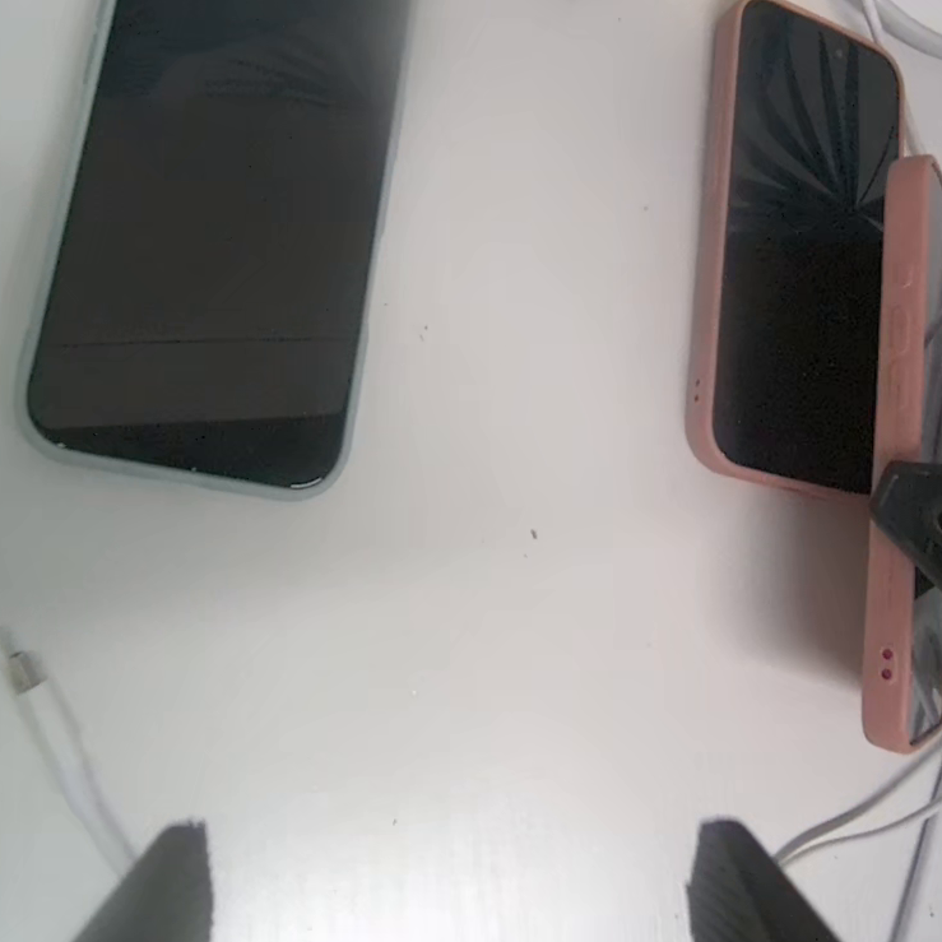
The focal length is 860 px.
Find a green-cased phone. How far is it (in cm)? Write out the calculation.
Pixel: (221, 168)
Edge pixels: (80, 134), (385, 187)
Span in pixels = sqrt((385 - 80)^2 + (187 - 134)^2) = 310 px
Real span ≈ 7.1 cm
Depth = focal length * real span / span in pixels = 860 * 7.1 / 310 = 19.7 cm
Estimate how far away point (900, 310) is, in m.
0.227
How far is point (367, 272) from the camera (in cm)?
21.2
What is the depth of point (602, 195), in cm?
25.5
